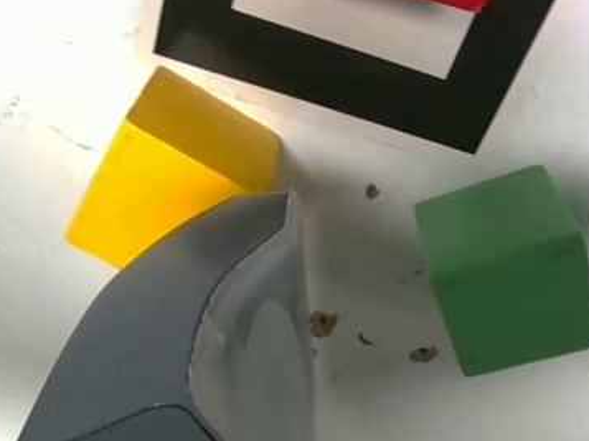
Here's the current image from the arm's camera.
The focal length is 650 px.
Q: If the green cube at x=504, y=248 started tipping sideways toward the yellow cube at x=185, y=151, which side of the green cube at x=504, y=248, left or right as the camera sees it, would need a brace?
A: left
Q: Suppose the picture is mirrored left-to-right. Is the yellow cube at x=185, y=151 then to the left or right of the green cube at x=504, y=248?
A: right
